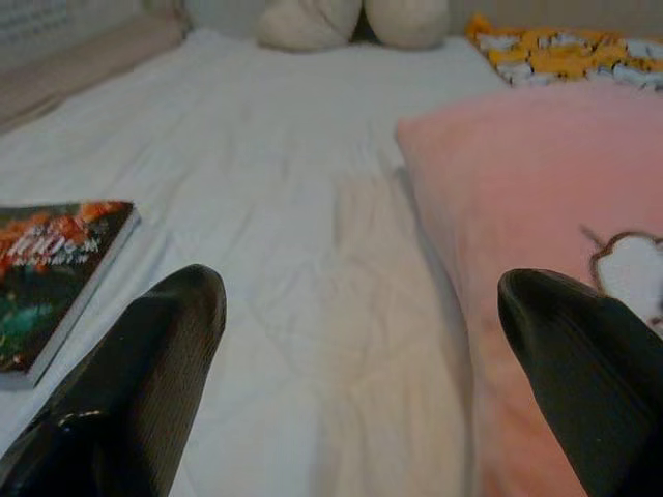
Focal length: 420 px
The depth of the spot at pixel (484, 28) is 119 centimetres.
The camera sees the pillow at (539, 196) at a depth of 25 centimetres.
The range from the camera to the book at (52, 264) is 36 centimetres.
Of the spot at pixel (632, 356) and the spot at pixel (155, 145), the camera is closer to the spot at pixel (632, 356).
